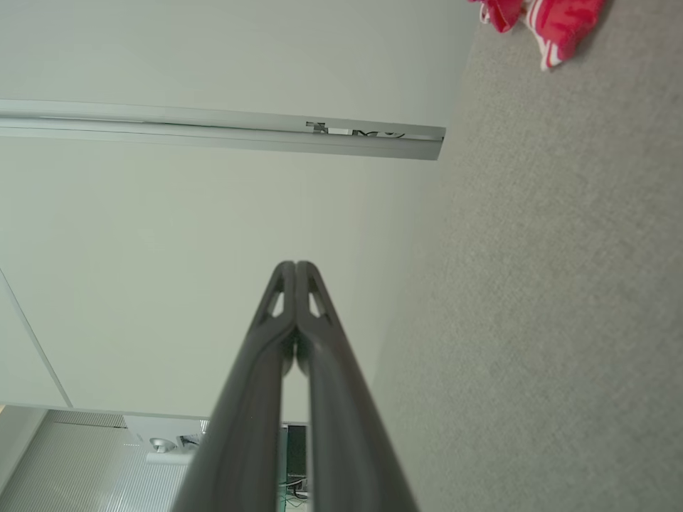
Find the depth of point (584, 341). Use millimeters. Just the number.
181
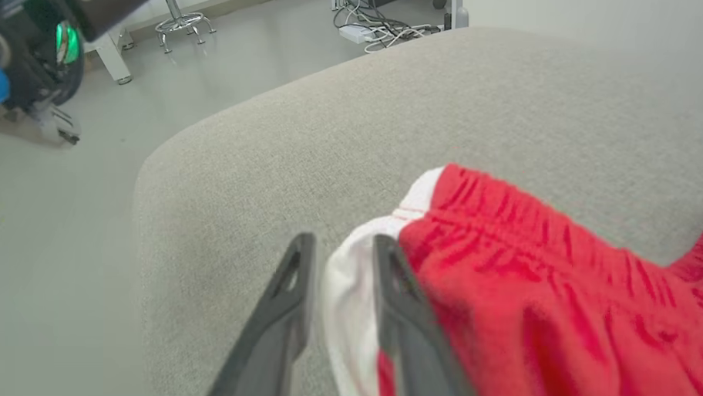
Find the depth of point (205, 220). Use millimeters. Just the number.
256
